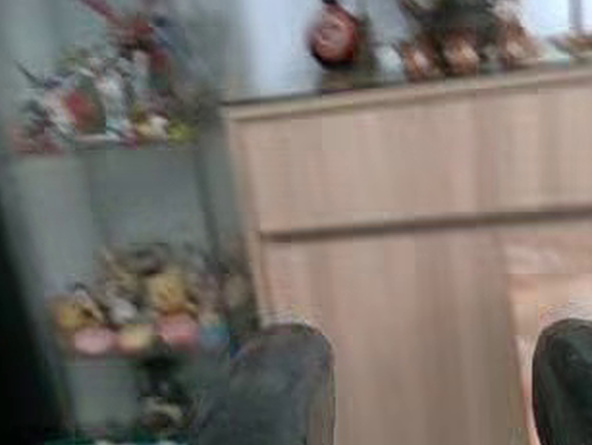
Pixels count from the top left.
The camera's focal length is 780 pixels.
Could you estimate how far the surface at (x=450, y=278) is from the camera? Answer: roughly 95.8 cm
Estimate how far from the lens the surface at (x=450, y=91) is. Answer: roughly 89.9 cm
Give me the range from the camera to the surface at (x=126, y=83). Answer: roughly 133.3 cm
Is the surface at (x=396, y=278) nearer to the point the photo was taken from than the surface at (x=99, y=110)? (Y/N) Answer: Y
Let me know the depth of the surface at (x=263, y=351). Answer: roughly 8.8 cm
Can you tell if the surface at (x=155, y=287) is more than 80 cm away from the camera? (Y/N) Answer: Y
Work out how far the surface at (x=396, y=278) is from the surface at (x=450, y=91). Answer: roughly 23.9 cm
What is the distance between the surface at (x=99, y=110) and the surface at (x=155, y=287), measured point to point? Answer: roughly 32.9 cm
